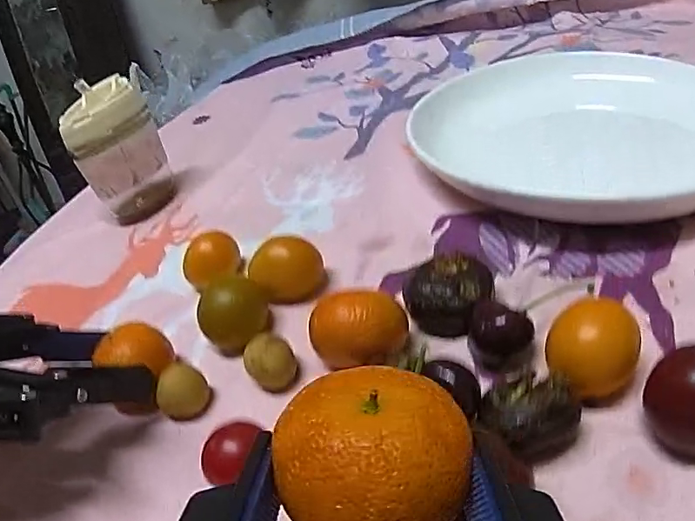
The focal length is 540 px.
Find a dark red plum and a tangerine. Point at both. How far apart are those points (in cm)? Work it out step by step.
Dark red plum: at (694, 402), depth ≈ 15.2 cm
Tangerine: at (371, 458), depth ≈ 10.1 cm
Difference in the image plane ≈ 10.6 cm
Depth difference = 15.2 - 10.1 = 5.1 cm
Distance = sqrt(difference in the image plane^2 + depth difference^2) = sqrt(10.6^2 + 5.1^2) = 11.8 cm
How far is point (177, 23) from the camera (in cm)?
145.1
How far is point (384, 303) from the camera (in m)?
0.227
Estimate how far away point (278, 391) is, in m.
0.247
